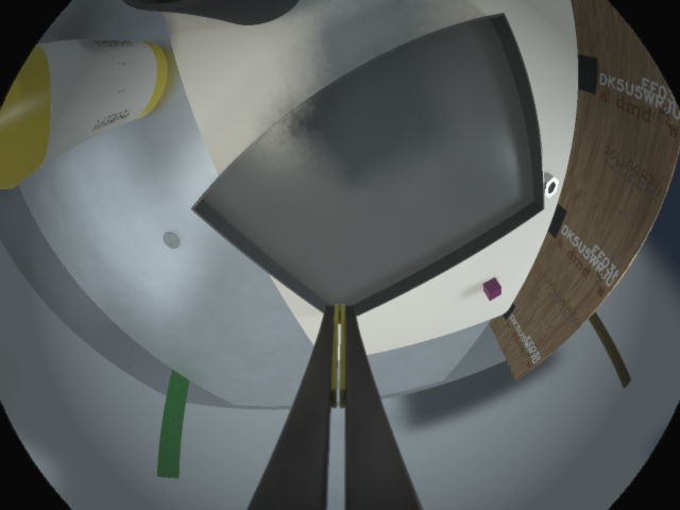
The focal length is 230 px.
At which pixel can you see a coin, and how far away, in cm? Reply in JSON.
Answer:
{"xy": [171, 240], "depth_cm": 19.4}

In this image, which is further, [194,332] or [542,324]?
[542,324]

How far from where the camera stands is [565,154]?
0.540ft

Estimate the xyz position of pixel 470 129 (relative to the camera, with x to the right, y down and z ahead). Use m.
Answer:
(0.110, -0.106, 0.152)

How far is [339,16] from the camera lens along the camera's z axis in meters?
0.094

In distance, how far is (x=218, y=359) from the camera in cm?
38.3

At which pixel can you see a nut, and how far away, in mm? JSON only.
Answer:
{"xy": [551, 187], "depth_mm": 186}

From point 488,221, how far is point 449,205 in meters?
0.063

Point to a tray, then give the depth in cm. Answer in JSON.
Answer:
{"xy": [390, 170], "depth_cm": 17.6}

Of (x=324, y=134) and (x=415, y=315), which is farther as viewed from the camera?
(x=415, y=315)

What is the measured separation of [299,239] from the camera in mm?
212

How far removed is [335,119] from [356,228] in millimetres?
100

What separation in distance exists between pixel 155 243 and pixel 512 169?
0.387 m

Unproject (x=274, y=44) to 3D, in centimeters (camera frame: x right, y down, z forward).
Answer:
(-4.4, -14.2, 10.4)

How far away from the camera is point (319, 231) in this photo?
20.8 centimetres

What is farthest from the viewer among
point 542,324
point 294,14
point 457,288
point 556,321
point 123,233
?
point 542,324

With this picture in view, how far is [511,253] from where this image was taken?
0.266m

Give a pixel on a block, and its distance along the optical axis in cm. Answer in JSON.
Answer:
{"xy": [492, 289], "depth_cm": 28.6}

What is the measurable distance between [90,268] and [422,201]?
0.458 meters

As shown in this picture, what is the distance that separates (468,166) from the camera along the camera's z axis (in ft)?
0.577

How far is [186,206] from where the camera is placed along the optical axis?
176 millimetres
